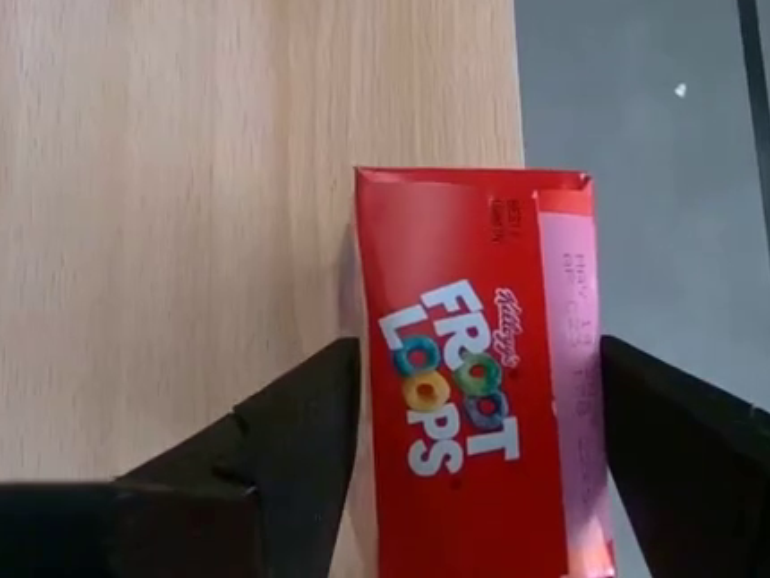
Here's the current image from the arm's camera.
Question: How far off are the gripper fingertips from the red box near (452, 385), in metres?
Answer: 0.017

